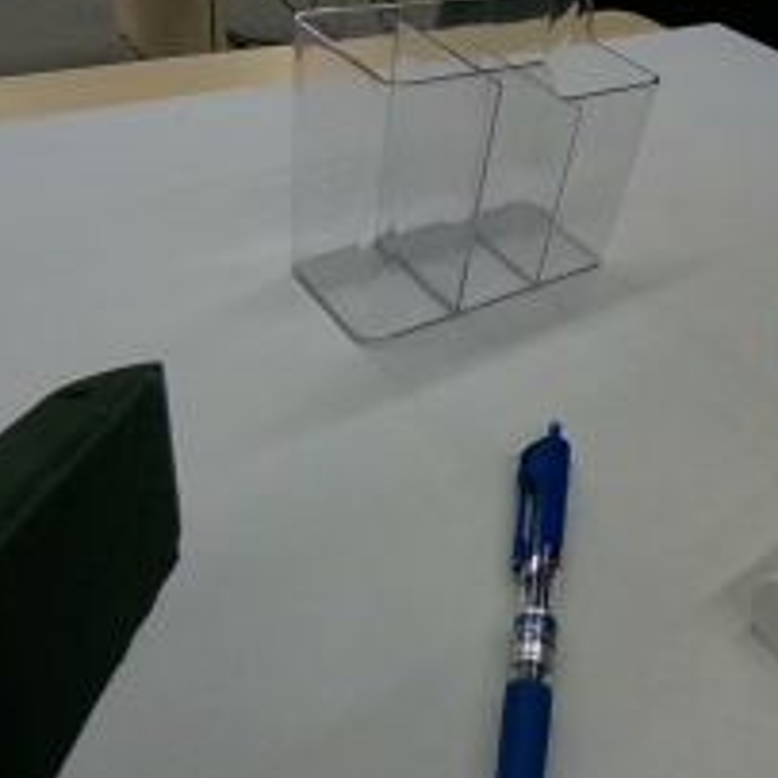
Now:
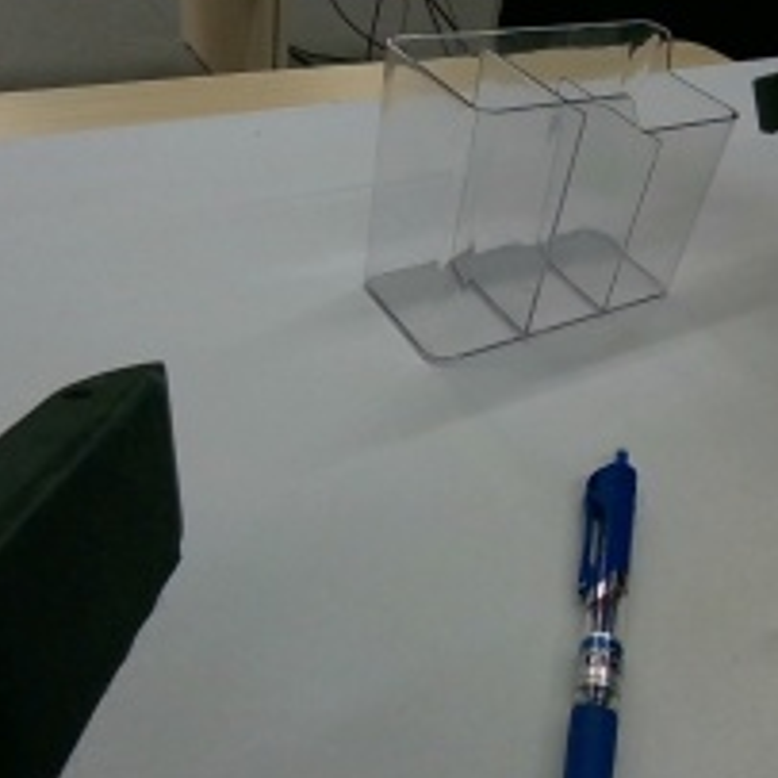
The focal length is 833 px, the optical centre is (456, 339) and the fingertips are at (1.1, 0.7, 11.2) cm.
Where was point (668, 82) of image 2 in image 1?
[591, 50]
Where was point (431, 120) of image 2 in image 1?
[345, 97]
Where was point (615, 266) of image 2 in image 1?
[546, 238]
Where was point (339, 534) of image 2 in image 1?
[268, 524]
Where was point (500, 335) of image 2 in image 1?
[431, 313]
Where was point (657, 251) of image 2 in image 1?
[588, 220]
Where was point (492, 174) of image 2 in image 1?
[411, 150]
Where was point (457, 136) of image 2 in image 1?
[373, 112]
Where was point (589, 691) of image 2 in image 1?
[523, 667]
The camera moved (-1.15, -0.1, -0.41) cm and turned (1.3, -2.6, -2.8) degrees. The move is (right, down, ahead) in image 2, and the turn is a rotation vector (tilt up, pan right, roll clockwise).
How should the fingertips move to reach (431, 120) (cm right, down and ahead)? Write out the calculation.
Match in image 1: (345, 97)
Lens distortion: small
Corrected for the turn = (345, 97) rotated by (-1.3, 2.6, 2.8) degrees = (395, 114)
Disparity in x = 395 − 431 = -36 px
Pixels from centre = 395 − 456 = -61 px
Depth = (focal length × move right − pixels from centre × move ahead) / disparity = (833 × (-1.15) − (-61) × (-0.41)) / (-36) = (-957.95 − 25.01) / (-36) = -982.96 / (-36) = 27.3 cm
Right of the camera = (x − centre x) × depth / focal length = (431 − 456) × 27.3 / 833 = -0.8 cm
Down from the camera = (y − centre y) × depth / focal length = (120 − 339) × 27.3 / 833 = -7.2 cm
From the fingertips = (right, down, depth) − fingertips = (-0.8, -7.2, 27.3) − (1.1, 0.7, 11.2) = (-1.9, -7.9, 16.1) cm
Would closing now pinch that exact spot? no
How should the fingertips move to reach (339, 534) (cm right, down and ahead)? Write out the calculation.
Match in image 1: (268, 524)
Lens distortion: small
Corrected for the turn = (268, 524) rotated by (-1.3, 2.6, 2.8) degrees = (297, 534)
Disparity in x = 297 − 339 = -42 px
Pixels from centre = 297 − 456 = -159 px
Depth = (focal length × move right − pixels from centre × move ahead) / disparity = (833 × (-1.15) − (-159) × (-0.41)) / (-42) = (-957.95 − 65.19) / (-42) = -1023.14 / (-42) = 24.4 cm
Right of the camera = (x − centre x) × depth / focal length = (339 − 456) × 24.4 / 833 = -3.4 cm
Down from the camera = (y − centre y) × depth / focal length = (534 − 339) × 24.4 / 833 = 5.7 cm
From the fingertips = (right, down, depth) − fingertips = (-3.4, 5.7, 24.4) − (1.1, 0.7, 11.2) = (-4.5, 5.0, 13.2) cm
Would closing now pinch that exact spot? no
